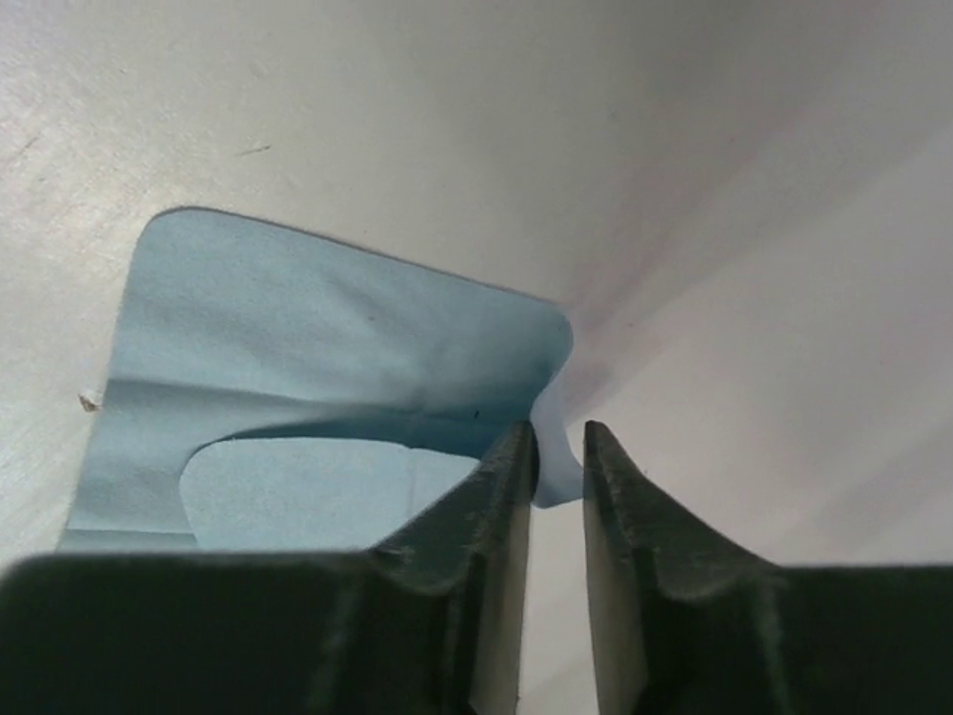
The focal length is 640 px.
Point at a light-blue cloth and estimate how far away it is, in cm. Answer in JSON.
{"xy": [328, 371], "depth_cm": 14.3}
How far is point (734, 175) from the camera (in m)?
0.155
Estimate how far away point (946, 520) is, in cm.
36.4
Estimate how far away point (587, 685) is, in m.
0.310
